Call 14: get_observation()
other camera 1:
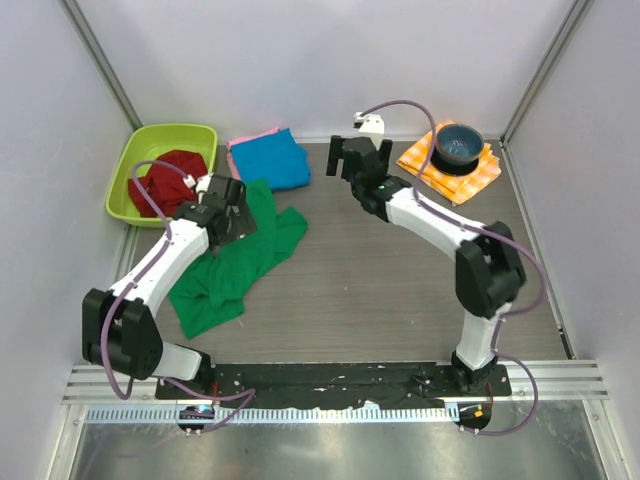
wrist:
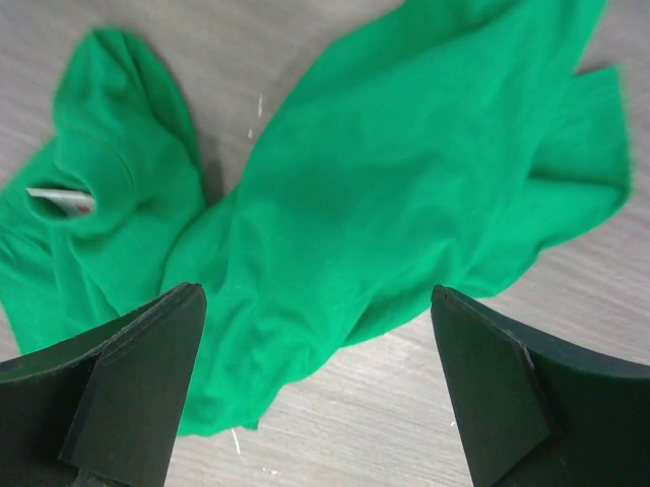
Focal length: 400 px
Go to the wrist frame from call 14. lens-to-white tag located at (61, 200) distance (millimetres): 194
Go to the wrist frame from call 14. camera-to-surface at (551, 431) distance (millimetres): 71
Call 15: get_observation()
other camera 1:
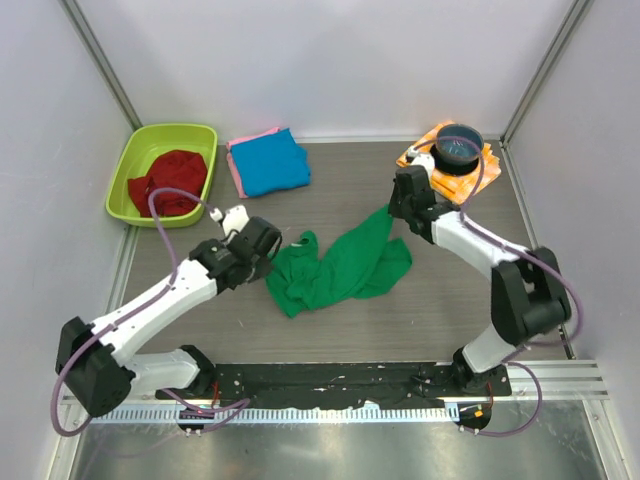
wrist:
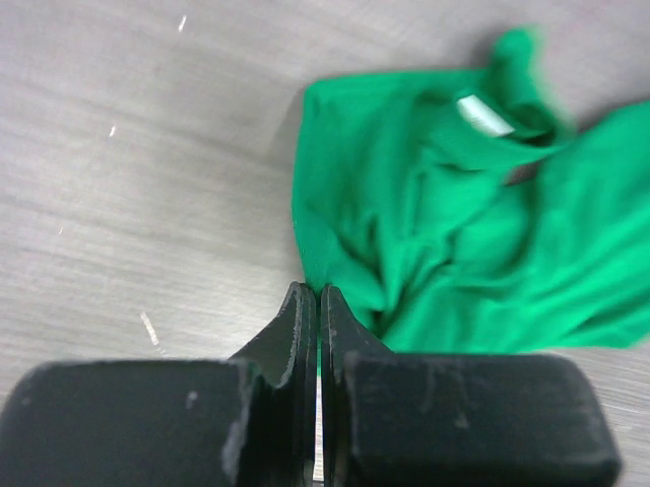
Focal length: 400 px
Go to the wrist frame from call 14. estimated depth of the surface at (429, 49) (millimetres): 203
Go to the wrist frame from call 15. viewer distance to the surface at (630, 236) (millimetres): 292
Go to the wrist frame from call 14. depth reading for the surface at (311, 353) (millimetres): 246
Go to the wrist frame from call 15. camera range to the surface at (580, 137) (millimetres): 281
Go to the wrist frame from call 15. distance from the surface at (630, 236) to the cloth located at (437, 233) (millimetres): 154
